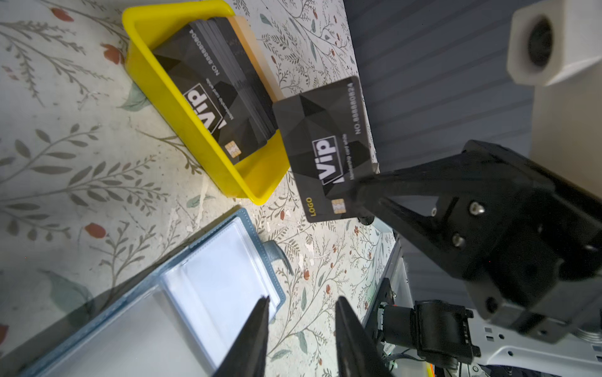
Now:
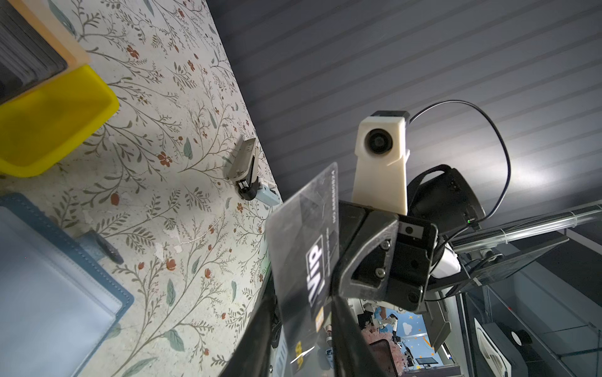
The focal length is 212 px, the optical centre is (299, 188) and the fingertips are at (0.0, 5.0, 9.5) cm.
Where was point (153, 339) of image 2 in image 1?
[291, 335]
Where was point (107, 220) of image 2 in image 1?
[277, 231]
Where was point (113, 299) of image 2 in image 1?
[276, 295]
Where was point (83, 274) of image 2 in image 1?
[265, 271]
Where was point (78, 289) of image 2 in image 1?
[261, 282]
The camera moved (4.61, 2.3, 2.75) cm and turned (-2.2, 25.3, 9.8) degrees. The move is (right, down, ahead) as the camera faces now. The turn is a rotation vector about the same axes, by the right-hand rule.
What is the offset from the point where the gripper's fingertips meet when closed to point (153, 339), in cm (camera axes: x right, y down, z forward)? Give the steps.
In image 1: (291, 335)
Lens distortion: small
Corrected for the turn = (291, 335) rotated by (2.2, -25.3, -9.8) degrees = (219, 344)
Shift in x = 219 - 153 = 66 px
Pixels from centre = 219 - 299 = -80 px
Depth = (focal length * move right - pixels from centre * move ahead) / shift = (212 * 4.61 - (-80) * 2.75) / 66 = (977.32 - (-220)) / 66 = 1197.32 / 66 = 18.1 cm
Right of the camera: about -12.5 cm
Down from the camera: about 12.1 cm
Offset = (right, down, depth) - fingertips = (-12.5, 12.1, 18.1) - (0.0, 5.0, 9.5) = (-12.5, 7.1, 8.6) cm
Between the fingers? no
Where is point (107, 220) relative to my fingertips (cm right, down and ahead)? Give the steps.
In image 1: (277, 231)
Lens distortion: small
Corrected for the turn = (277, 231) rotated by (2.2, -25.3, -9.8) degrees = (180, 241)
Shift in x = 180 - 107 = 73 px
Pixels from centre = 180 - 299 = -119 px
Depth = (focal length * move right - pixels from centre * move ahead) / shift = (212 * 4.61 - (-119) * 2.75) / 73 = (977.32 - (-327.25)) / 73 = 1304.57 / 73 = 17.9 cm
Right of the camera: about -16.4 cm
Down from the camera: about 2.5 cm
Offset = (right, down, depth) - fingertips = (-16.4, 2.5, 17.9) - (0.0, 5.0, 9.5) = (-16.4, -2.5, 8.4) cm
Between the fingers? no
